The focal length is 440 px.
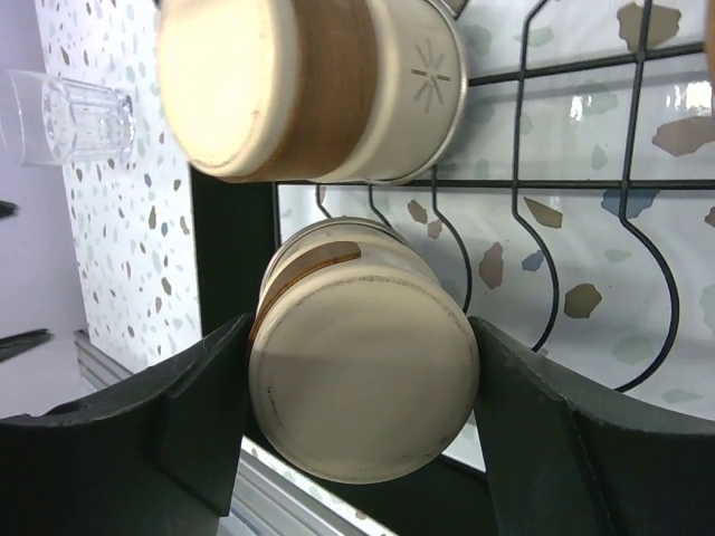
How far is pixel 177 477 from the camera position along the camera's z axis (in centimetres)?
8.5

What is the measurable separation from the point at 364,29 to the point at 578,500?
0.124m

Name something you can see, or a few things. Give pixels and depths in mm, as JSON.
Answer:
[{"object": "dish rack", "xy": [229, 246], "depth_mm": 231}, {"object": "brown cup", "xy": [363, 380], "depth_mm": 115}]

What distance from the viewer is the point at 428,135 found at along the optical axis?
15.9 centimetres

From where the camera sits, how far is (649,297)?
0.511 feet

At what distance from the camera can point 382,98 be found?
13.4 cm

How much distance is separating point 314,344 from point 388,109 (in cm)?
7.7

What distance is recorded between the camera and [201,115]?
129 millimetres

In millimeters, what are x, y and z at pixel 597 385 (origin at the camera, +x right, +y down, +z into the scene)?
(46, 22, 86)

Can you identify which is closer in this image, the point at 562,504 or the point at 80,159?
the point at 562,504

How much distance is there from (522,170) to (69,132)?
0.396 metres

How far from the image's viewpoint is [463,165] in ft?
0.640

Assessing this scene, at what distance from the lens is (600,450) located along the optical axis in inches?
2.51

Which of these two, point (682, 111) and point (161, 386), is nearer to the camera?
point (161, 386)

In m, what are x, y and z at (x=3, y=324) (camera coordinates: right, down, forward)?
(-0.505, 0.069, 0.605)

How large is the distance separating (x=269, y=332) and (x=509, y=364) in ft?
0.195

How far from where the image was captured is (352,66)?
0.402 ft

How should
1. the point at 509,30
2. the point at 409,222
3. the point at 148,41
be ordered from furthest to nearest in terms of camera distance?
the point at 148,41, the point at 409,222, the point at 509,30
